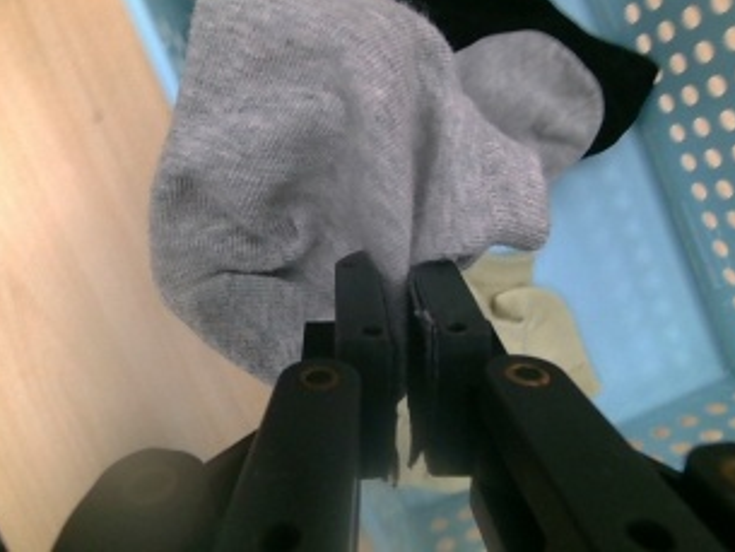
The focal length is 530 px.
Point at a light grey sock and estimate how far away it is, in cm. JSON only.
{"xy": [531, 87], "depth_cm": 23.4}
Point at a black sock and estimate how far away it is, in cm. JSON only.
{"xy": [478, 6], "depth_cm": 25.3}
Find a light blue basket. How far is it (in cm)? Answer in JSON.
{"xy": [697, 261], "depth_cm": 27.2}
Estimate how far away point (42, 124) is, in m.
0.269
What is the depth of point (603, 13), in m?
0.259
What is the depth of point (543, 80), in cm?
23.6
